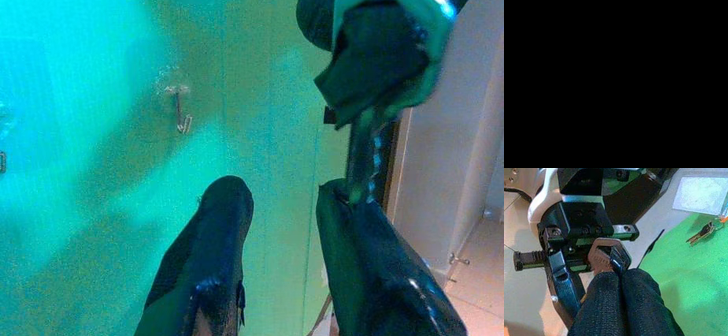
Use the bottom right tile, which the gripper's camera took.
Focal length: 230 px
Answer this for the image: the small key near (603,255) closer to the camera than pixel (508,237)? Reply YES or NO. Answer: YES.
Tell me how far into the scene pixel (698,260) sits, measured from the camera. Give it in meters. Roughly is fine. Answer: ~0.33 m.
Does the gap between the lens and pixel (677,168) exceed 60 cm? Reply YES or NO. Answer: YES.
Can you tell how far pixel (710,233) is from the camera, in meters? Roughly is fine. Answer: ~0.33 m.
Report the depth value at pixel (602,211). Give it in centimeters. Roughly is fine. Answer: ~17 cm.
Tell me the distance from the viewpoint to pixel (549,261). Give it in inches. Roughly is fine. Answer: ~6 in.
